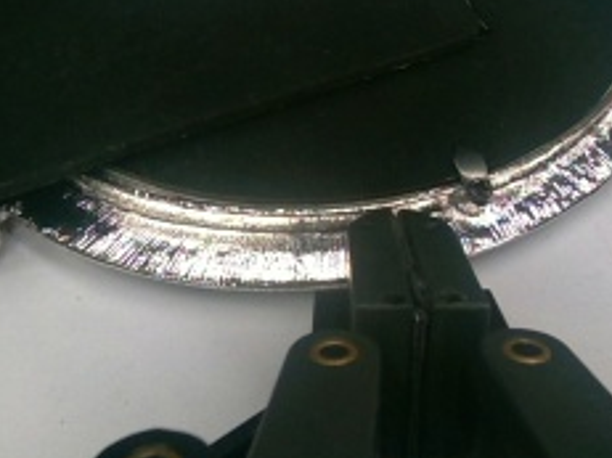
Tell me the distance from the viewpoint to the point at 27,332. 10.7 centimetres.
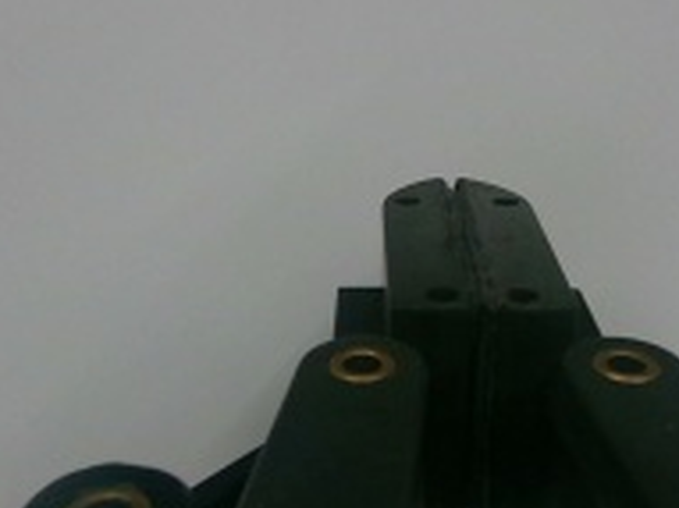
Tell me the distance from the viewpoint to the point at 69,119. 22.3 centimetres.
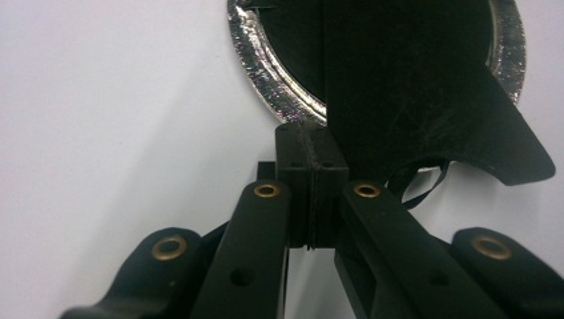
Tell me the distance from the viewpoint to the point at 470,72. 10.7 centimetres.
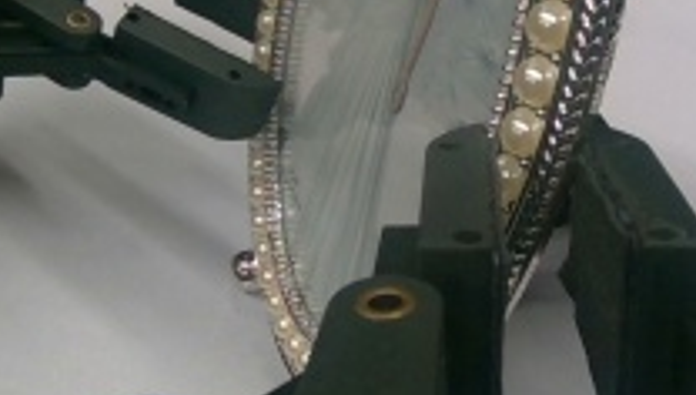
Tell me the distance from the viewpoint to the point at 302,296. 18.3 centimetres.
